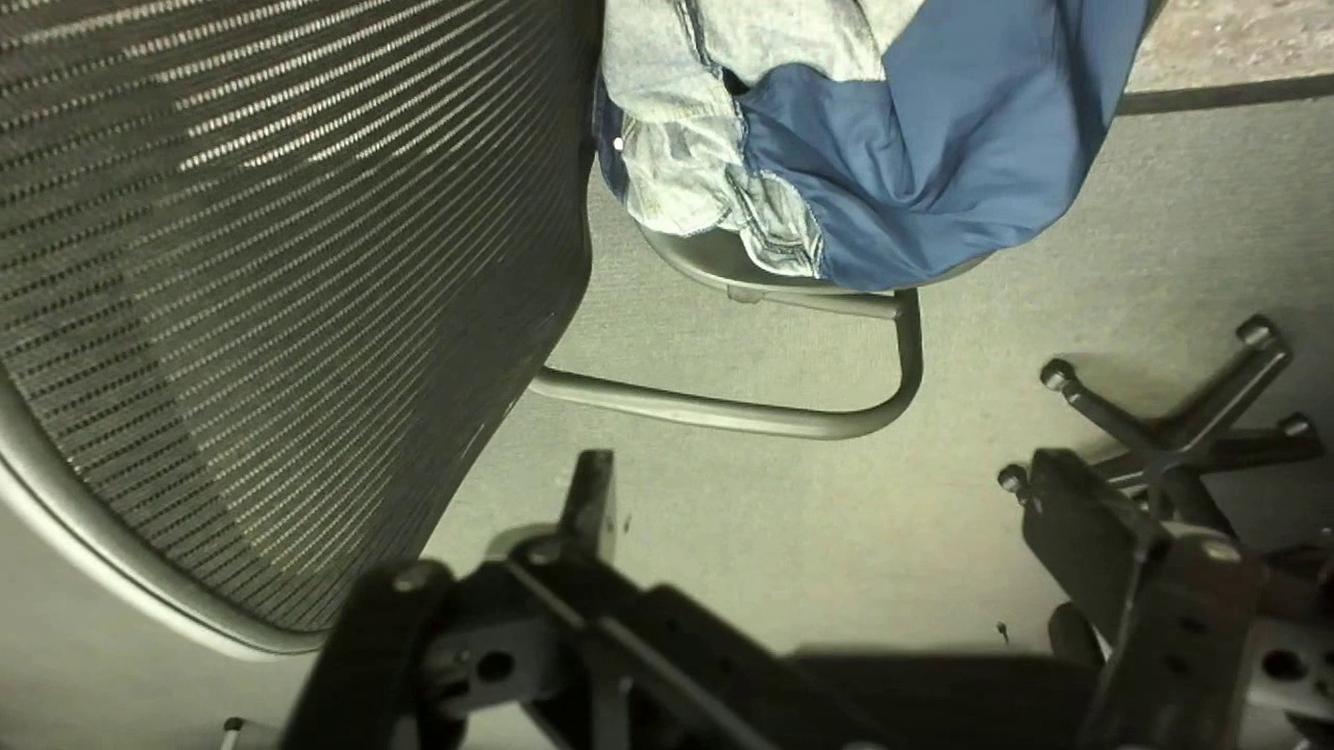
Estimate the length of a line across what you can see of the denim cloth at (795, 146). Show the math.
Physical size ≈ 40.4 cm
Endpoints: (597, 146), (1101, 146)
Size in the image = 1101 − 597 = 504 px
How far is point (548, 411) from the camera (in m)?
1.673
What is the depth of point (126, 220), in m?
0.268
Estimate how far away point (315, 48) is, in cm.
31.9
